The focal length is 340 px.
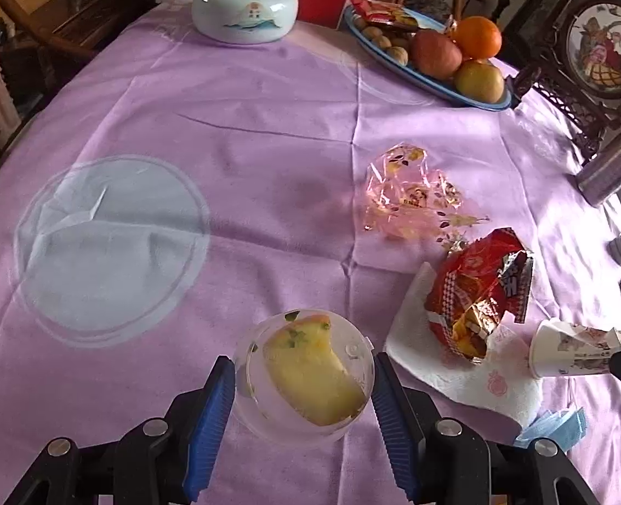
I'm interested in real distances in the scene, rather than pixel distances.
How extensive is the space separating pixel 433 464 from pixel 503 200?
1.173 feet

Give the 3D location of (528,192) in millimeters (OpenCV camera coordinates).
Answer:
(282, -83, 368)

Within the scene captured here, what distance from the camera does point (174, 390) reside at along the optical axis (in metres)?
0.177

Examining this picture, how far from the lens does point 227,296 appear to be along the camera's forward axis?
21.4 centimetres

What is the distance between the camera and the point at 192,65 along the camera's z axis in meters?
0.326

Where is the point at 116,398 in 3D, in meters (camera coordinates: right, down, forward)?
(-0.117, 0.086, 0.165)

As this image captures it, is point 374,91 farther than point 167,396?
Yes

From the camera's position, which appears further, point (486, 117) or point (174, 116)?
point (486, 117)

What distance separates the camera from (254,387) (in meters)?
0.118

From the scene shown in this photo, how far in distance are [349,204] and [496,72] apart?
1.212ft

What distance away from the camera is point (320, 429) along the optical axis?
10.8 centimetres

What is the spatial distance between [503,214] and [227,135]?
0.297 meters

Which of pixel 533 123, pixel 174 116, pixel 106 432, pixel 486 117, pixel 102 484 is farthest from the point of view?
pixel 533 123

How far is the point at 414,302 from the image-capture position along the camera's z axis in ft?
0.793

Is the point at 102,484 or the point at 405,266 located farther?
the point at 405,266

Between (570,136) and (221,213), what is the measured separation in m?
0.749

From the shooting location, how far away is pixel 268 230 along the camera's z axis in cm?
24.5

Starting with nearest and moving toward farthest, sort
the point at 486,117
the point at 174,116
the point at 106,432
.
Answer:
1. the point at 106,432
2. the point at 174,116
3. the point at 486,117

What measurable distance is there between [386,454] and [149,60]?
0.447m

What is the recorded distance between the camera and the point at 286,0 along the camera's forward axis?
1.116 feet

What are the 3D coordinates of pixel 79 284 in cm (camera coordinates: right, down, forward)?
(-15.7, 1.9, 19.0)

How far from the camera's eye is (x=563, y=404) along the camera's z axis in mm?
234

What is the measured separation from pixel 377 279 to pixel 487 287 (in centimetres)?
8.3
